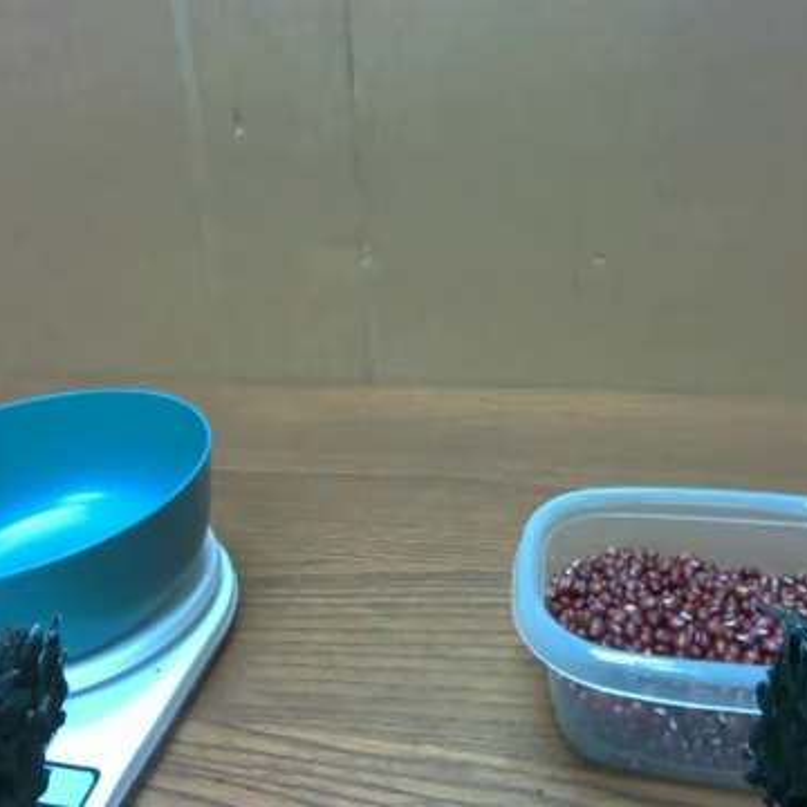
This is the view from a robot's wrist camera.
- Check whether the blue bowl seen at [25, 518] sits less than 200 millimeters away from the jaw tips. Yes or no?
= No
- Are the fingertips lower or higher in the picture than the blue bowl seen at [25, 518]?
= Lower
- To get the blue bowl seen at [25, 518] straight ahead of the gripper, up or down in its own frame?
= down
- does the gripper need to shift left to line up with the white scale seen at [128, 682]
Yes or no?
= Yes
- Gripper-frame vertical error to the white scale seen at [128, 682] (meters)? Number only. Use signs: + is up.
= -0.172
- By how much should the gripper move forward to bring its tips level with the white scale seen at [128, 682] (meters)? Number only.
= 0.163
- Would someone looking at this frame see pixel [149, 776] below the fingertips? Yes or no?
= Yes
